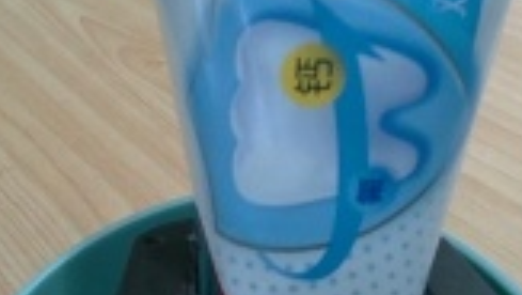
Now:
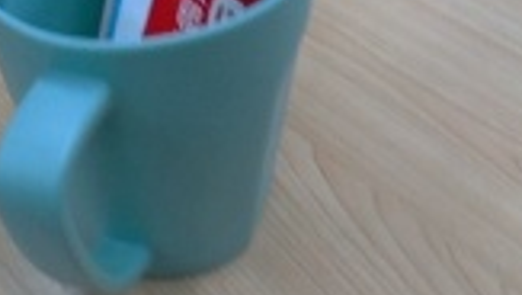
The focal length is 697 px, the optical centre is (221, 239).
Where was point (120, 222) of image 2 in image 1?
out of view
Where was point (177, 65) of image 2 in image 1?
out of view
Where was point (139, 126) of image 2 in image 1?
out of view
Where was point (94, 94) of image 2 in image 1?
out of view
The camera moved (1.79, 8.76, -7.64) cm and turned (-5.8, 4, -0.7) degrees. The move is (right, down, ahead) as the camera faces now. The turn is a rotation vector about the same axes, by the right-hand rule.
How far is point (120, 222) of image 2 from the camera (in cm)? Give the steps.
In image 1: out of view, so can't triangulate
Depth: about 19.6 cm
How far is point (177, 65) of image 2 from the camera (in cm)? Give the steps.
In image 1: out of view, so can't triangulate
Depth: about 14.8 cm
